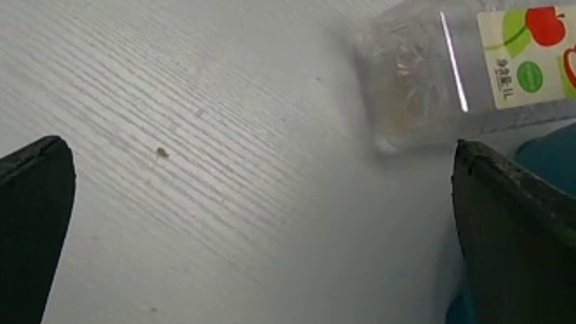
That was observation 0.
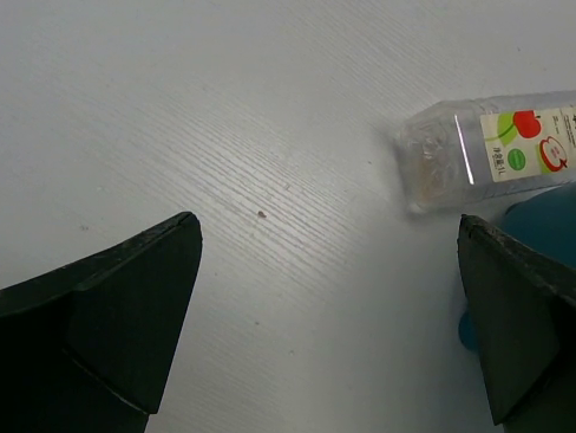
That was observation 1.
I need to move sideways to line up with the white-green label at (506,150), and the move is 0.125m to the right.
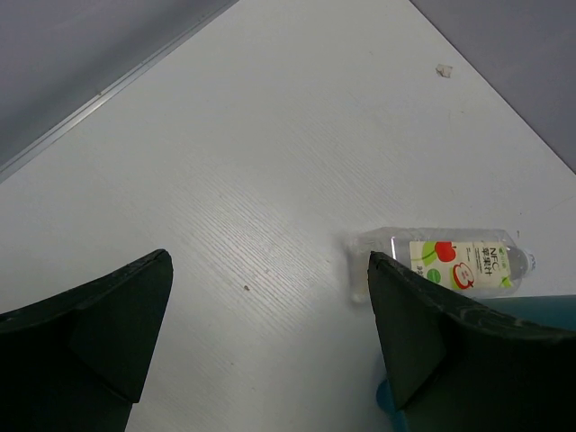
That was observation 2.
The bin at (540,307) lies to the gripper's right.
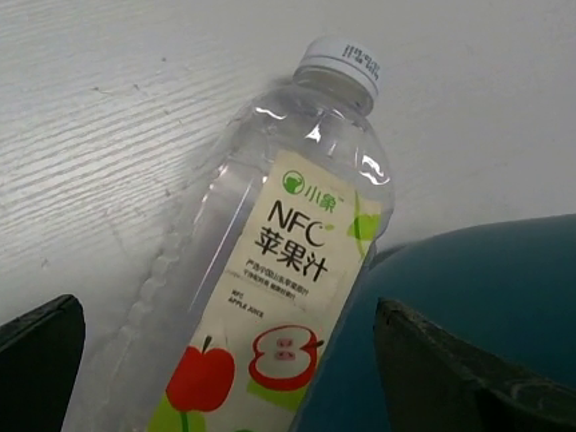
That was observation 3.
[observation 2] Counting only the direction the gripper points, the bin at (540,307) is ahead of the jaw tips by 0.042m.
